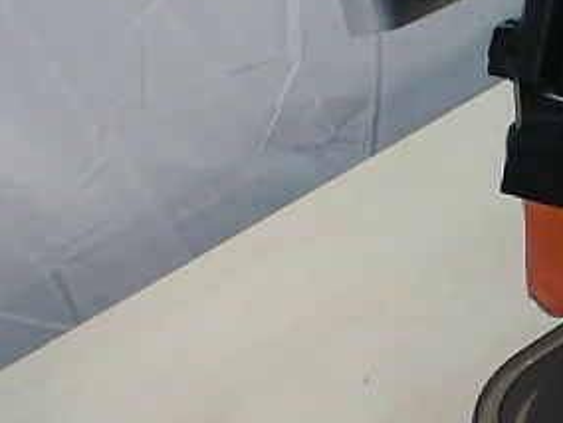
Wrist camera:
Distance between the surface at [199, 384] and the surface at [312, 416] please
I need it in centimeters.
approximately 10.0 cm
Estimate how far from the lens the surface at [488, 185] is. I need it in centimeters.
approximately 65.5 cm
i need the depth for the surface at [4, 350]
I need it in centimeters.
approximately 83.5 cm
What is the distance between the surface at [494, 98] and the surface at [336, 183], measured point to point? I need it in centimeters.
approximately 13.4 cm
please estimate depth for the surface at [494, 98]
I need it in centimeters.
approximately 75.1 cm
